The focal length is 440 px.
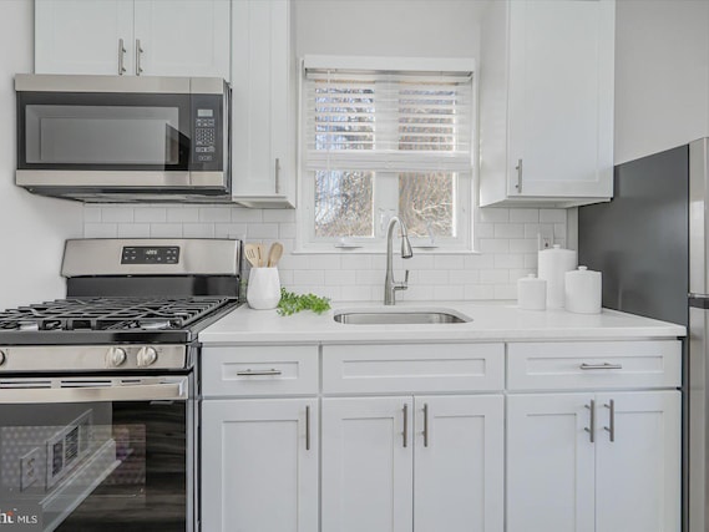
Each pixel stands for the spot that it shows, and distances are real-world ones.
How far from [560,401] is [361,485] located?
757 mm

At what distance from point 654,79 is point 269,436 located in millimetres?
2511

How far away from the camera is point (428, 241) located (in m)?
2.31

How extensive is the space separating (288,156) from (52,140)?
3.02 ft

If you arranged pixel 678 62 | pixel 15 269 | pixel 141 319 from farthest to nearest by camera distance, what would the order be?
pixel 678 62, pixel 15 269, pixel 141 319

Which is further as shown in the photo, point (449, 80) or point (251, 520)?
point (449, 80)

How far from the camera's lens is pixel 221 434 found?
1.47 metres

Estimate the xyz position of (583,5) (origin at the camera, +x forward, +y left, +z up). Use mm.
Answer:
(1884, -993, 1127)

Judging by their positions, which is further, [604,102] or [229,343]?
[604,102]

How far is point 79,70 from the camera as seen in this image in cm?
178

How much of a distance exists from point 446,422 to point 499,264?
103 centimetres

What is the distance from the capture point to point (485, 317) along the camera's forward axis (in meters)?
1.78

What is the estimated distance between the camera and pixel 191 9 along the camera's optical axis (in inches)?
70.9

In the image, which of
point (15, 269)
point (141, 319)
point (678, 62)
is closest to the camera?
point (141, 319)

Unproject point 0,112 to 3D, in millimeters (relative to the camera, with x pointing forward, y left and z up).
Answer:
(1642, 1333, 577)

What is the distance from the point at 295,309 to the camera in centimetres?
188

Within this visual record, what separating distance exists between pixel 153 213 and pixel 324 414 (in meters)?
1.35

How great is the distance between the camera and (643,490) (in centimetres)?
157

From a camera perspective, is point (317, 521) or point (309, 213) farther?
point (309, 213)

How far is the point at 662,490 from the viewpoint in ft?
5.14

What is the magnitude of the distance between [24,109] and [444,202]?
1.90 m

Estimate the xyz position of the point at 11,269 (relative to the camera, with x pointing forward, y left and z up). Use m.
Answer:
(1.70, 1.33, -0.01)

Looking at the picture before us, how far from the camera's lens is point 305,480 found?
1.48 meters
